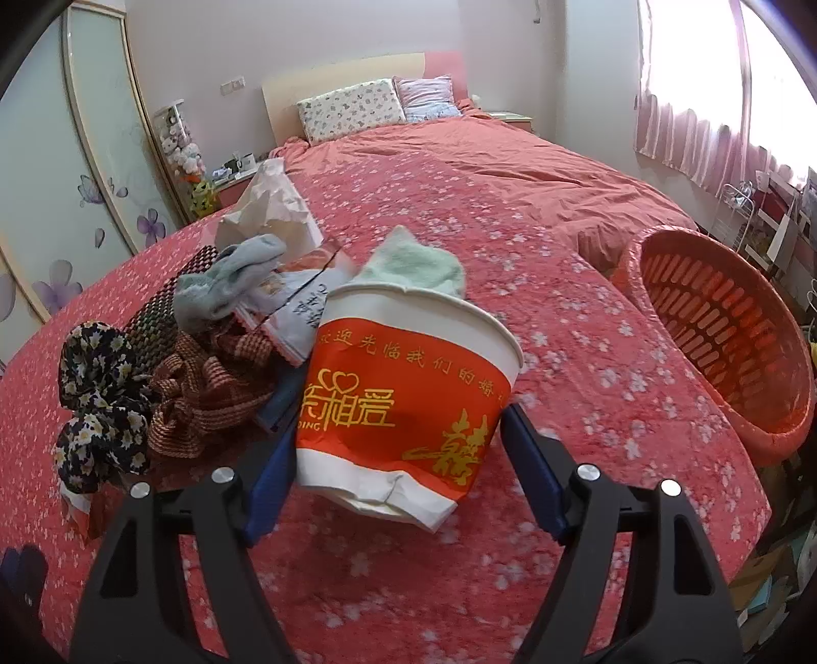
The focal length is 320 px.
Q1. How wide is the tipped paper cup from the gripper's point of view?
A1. 0.069 metres

